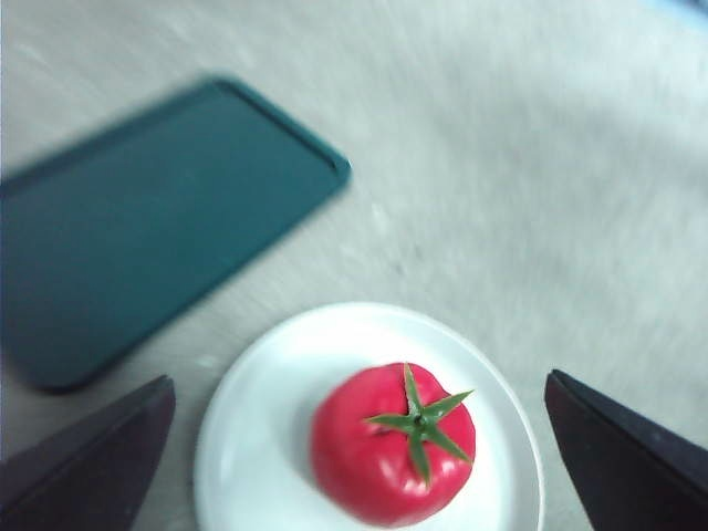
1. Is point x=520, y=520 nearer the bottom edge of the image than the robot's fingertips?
Yes
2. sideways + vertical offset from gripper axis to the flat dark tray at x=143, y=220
0.153 m to the left / 0.022 m down
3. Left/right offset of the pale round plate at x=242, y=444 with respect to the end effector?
0.066 m to the left
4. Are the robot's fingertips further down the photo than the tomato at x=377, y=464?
No
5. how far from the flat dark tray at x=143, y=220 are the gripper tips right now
0.279 m
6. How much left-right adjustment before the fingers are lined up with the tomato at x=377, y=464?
0.006 m to the right
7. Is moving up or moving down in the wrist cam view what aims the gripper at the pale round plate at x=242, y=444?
Down
